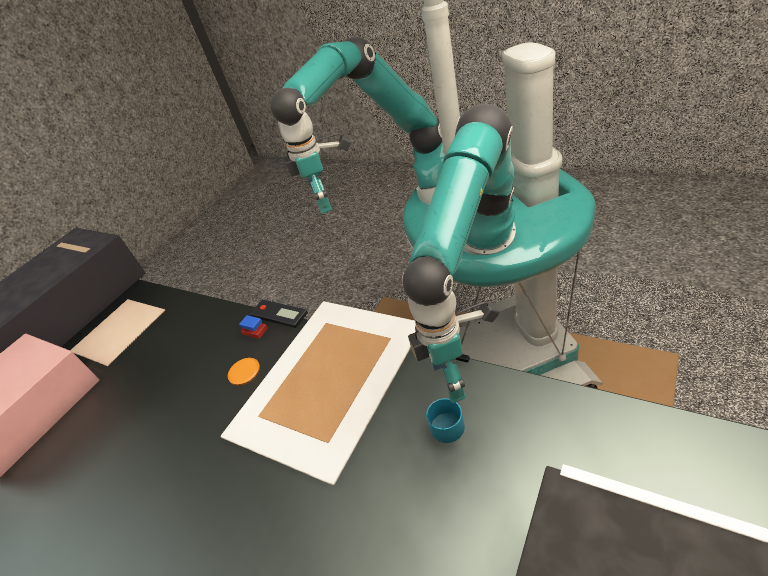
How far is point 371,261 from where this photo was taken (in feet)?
8.872

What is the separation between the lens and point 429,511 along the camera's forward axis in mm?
837

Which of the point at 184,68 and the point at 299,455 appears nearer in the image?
the point at 299,455

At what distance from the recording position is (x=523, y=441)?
0.894m

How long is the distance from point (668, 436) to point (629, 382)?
1052mm

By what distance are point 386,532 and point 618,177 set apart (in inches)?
101.90

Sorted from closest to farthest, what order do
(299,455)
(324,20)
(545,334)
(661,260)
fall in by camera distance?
(299,455) → (545,334) → (661,260) → (324,20)

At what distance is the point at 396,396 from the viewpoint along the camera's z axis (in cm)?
103.0

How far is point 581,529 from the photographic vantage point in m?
0.583

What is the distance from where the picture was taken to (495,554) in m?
0.766

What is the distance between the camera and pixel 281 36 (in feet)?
10.607

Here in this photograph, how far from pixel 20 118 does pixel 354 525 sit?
2786 mm

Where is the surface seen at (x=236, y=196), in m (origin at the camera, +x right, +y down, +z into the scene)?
(-1.117, -0.693, 3.667)

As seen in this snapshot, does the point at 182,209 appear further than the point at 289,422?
Yes

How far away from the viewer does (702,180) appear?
101.96 inches

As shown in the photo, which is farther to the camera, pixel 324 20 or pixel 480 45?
pixel 324 20

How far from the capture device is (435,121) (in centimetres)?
137.3

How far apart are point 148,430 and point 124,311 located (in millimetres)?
509

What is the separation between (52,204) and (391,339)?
2502 mm

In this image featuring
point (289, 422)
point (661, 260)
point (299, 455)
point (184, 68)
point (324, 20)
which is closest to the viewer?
point (299, 455)

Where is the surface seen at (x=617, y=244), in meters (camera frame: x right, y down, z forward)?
(1.144, -0.213, 2.371)

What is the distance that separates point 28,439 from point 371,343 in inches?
33.10

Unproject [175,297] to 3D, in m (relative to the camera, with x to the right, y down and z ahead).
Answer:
(-0.637, 0.029, 1.478)
